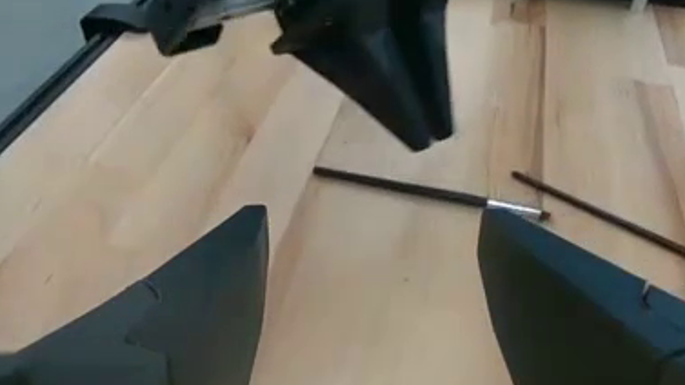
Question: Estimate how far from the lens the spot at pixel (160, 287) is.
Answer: 7.4cm

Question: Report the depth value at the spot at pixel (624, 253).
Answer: 32.6cm

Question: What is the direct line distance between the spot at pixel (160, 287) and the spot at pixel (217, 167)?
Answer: 29.7cm

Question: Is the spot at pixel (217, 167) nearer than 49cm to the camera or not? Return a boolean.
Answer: true

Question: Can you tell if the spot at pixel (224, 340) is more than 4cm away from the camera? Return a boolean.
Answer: true

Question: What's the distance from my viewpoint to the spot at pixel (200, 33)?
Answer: 23.3cm

